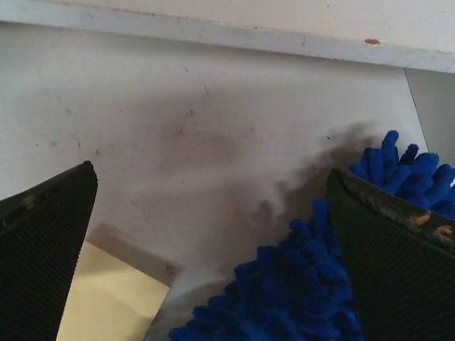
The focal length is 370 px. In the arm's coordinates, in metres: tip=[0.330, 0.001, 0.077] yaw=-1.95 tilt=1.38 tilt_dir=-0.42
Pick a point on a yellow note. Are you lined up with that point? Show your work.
Yellow note: pixel (114, 300)
Where the gripper would land if lowered straight down: (189, 220)
Gap right in the image ≈ -0.037 m
Gap up in the image ≈ -0.043 m
Image right, in the arm's axes = (cos(yaw), sin(yaw)) = (cos(-1.95), sin(-1.95)) = (-0.370, -0.929)
Image up, in the arm's axes = (-sin(yaw), cos(yaw)) = (0.929, -0.370)
Move = gap right × image right + gap up × image up = -0.037 × (-0.370, -0.929) + (-0.043) × (0.929, -0.370) = (-0.026, 0.050) m
Goal = tip + move = (0.330, 0.001) + (-0.026, 0.050) = (0.304, 0.051) m
Length of the move = √((-0.026)² + 0.050²) = 0.056 m
Lined up (within 0.02 m)? 0.056 ≥ 0.02, so no
